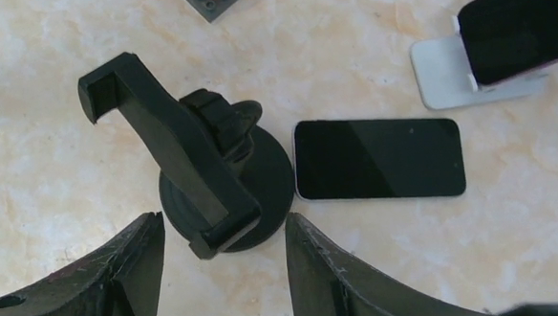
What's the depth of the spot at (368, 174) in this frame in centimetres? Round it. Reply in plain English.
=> About 36 cm from the camera.
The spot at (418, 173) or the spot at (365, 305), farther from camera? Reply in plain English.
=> The spot at (418, 173) is farther.
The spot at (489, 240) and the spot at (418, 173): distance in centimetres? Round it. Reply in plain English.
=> 9 cm
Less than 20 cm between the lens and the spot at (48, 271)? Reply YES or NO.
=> NO
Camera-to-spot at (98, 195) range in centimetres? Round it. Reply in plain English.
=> I'd say 33 cm.
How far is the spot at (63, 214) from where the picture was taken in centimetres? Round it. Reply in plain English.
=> Estimated at 33 cm.
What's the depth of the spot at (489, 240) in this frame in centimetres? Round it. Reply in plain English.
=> 37 cm.
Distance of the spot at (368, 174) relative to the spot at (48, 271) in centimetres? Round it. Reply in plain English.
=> 28 cm or so.
